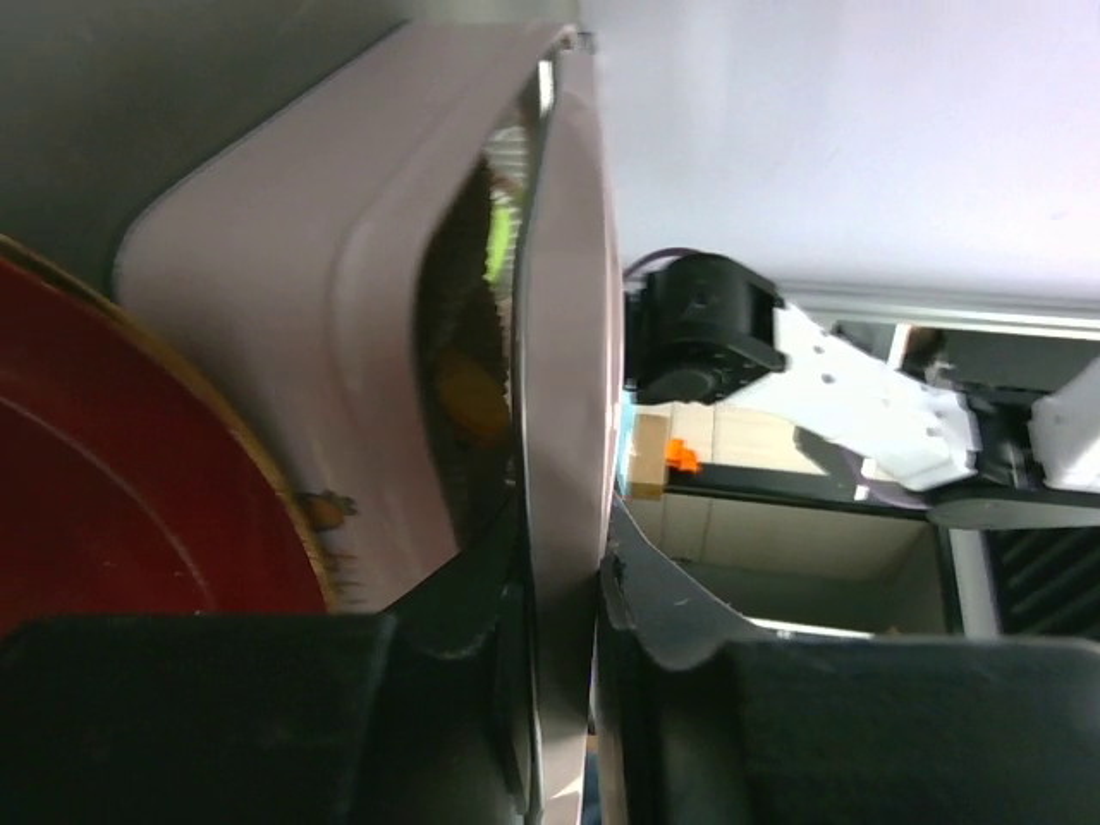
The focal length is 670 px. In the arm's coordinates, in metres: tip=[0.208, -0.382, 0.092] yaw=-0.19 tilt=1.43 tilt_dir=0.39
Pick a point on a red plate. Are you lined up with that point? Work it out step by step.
Red plate: at (146, 506)
Where the gripper would land, going straight down: (231, 476)
Gap right in the image ≈ -0.033 m
Gap up in the image ≈ 0.007 m (as if seen from straight overhead; perspective puts the point's pixel below the landing spot)
Image right, in the arm's axes = (cos(yaw), sin(yaw)) = (cos(-0.19), sin(-0.19)) = (0.982, -0.189)
Image up, in the arm's axes = (-sin(yaw), cos(yaw)) = (0.189, 0.982)
Move = gap right * image right + gap up * image up = -0.033 * (0.982, -0.189) + 0.007 * (0.189, 0.982) = (-0.031, 0.013) m
New position = tip + move = (0.208, -0.382) + (-0.031, 0.013) = (0.177, -0.369) m
Distance to move = sqrt((-0.031)^2 + 0.013^2) = 0.034 m
Lined up (within 0.02 m)? 0.034 >= 0.02, so no
